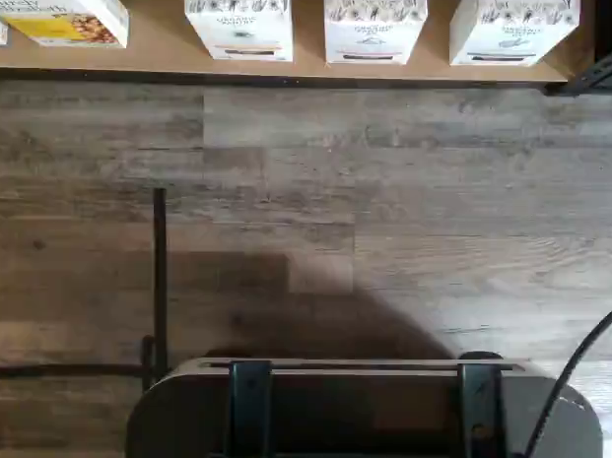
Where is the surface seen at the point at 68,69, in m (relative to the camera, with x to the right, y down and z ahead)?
(-0.363, -0.244, 0.927)

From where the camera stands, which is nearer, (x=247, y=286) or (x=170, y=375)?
(x=170, y=375)

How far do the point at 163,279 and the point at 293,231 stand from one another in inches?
8.87

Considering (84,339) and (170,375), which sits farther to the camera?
(84,339)

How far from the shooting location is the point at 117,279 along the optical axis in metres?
0.97

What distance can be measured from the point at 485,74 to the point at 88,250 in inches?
26.78

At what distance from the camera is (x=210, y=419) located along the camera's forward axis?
0.62 metres

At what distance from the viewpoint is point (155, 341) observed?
96.9 centimetres

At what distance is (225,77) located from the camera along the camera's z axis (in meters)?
0.93

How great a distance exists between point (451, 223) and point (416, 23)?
34.9 cm

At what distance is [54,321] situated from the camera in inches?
38.44

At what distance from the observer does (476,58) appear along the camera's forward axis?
0.85 metres

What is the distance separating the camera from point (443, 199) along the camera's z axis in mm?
953

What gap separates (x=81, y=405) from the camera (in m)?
0.97

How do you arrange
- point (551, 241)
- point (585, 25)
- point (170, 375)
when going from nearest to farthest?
point (170, 375) → point (585, 25) → point (551, 241)

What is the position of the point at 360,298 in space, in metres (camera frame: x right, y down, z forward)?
(0.088, 0.113, 0.953)

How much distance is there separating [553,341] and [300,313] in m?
0.41

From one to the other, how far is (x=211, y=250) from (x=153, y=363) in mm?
206

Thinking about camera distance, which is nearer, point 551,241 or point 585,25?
point 585,25

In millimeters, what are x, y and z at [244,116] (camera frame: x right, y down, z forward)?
(-99, -182, 971)

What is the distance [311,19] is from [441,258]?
41.9cm

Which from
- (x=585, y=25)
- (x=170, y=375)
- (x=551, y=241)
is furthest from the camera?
(x=551, y=241)

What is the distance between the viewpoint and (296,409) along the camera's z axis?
0.62 m
